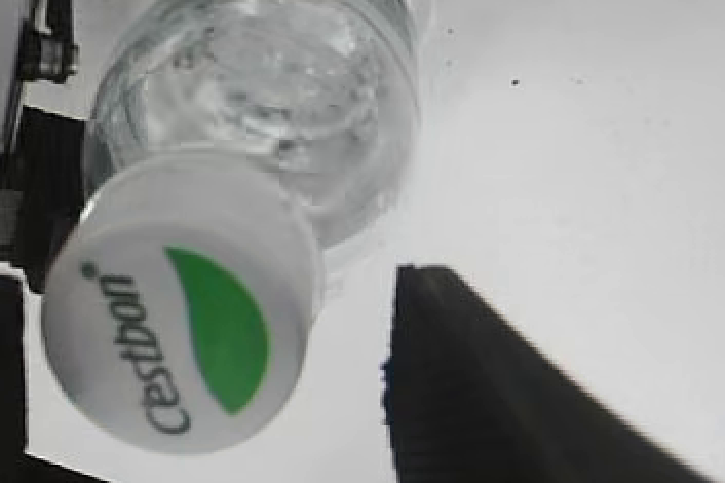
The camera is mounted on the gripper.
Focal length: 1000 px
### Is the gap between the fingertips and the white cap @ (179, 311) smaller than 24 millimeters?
yes

